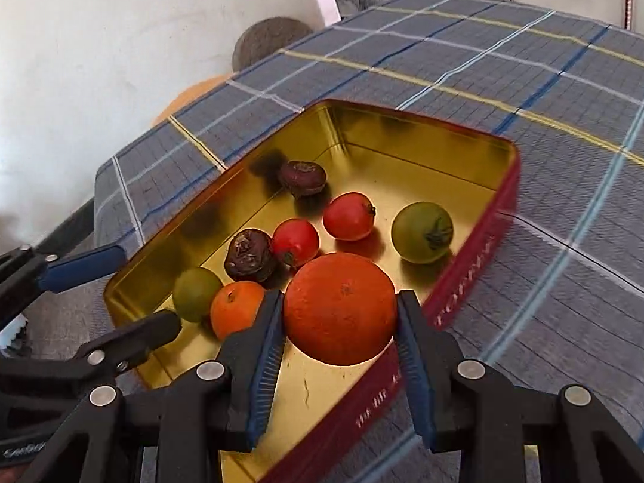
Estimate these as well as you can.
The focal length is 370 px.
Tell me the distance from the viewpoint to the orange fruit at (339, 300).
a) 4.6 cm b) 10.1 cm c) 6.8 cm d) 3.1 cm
b)
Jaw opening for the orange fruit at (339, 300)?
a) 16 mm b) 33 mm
b)
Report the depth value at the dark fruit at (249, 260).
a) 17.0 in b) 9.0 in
b)
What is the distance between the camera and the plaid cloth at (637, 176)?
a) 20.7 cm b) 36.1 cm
a)
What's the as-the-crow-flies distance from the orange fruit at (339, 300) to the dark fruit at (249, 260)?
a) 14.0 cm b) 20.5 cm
a)
